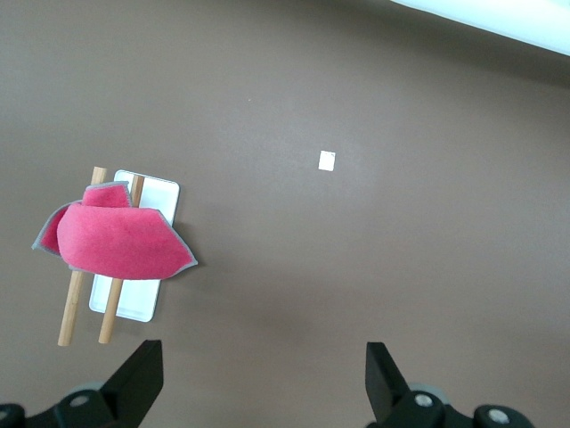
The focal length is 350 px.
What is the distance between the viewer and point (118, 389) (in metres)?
0.11

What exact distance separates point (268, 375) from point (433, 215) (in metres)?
0.39

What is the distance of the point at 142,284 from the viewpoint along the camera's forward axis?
57.0cm

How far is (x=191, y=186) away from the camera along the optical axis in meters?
0.57

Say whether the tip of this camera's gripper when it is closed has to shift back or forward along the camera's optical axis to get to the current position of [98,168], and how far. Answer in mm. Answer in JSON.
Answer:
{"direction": "forward", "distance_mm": 270}

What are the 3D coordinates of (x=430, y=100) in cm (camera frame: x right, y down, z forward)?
(23.8, -19.6, 57.2)

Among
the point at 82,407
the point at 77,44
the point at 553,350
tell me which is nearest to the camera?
the point at 82,407

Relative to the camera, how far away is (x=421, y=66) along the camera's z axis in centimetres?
56.9

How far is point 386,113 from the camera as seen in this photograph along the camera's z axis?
0.57 meters

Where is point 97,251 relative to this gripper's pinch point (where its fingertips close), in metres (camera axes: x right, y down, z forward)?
(-0.229, -0.021, 0.267)

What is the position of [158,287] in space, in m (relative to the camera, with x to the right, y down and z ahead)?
(-0.216, 0.116, 0.572)

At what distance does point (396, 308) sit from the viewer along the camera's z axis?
0.59 metres

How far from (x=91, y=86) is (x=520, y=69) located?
0.71 metres

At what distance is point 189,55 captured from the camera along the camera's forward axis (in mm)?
558

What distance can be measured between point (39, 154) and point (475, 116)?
2.376 ft

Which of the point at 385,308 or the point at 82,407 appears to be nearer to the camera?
the point at 82,407

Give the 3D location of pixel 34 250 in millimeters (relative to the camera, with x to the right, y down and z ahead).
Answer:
(-421, 54, 568)

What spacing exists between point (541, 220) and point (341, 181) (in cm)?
35.2

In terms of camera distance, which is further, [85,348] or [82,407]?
[85,348]

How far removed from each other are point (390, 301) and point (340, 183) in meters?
0.22

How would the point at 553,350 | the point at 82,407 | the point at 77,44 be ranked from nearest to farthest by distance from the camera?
the point at 82,407
the point at 77,44
the point at 553,350

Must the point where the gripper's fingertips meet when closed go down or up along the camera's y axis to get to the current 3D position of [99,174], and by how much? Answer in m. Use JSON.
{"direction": "up", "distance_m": 0.117}

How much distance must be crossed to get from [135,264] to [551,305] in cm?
68.5

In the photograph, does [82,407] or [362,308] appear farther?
[362,308]

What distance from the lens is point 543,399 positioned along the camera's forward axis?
60.4 centimetres

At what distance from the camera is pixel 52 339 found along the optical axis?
57.6cm

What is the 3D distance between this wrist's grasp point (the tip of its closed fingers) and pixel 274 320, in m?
0.43
